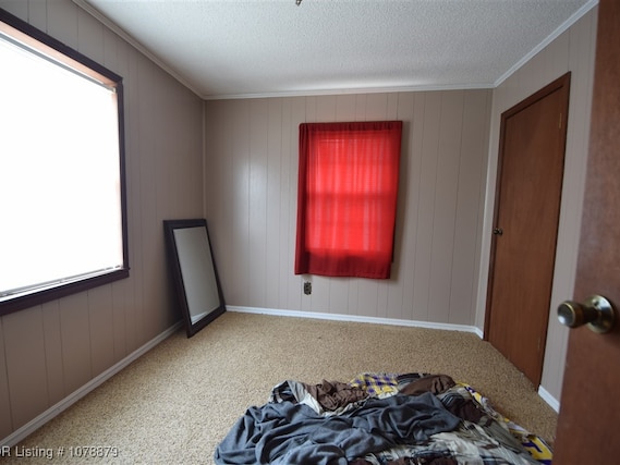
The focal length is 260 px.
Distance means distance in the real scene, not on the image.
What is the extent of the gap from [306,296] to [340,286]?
40 centimetres

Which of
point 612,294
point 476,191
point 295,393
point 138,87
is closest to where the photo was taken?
point 612,294

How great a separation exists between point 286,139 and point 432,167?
5.04ft

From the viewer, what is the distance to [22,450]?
4.03ft

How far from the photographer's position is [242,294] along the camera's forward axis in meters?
3.08

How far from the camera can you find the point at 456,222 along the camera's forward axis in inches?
108

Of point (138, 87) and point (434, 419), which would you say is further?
point (138, 87)

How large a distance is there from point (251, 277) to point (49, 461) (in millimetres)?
2019

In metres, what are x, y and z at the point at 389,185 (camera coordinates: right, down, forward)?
(0.79, -0.48, 2.71)

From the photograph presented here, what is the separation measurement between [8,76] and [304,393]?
2375 millimetres

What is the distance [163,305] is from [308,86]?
2.59 meters

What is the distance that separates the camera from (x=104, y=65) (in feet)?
5.58

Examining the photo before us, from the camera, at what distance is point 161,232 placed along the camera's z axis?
7.64ft

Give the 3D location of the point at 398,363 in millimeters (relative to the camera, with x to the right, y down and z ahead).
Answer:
(699, 1051, 2151)

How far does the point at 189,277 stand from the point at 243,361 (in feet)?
3.33

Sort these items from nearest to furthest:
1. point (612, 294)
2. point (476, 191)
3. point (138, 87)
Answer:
point (612, 294)
point (138, 87)
point (476, 191)

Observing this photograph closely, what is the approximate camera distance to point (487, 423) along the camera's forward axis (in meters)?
1.46

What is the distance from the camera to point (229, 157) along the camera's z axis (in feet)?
9.64

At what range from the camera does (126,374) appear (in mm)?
1843

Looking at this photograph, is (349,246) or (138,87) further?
(349,246)

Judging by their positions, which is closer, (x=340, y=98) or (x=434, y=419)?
(x=434, y=419)

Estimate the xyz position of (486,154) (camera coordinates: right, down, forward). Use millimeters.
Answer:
(1697, -761, 2641)

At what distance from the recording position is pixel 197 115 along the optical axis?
282cm
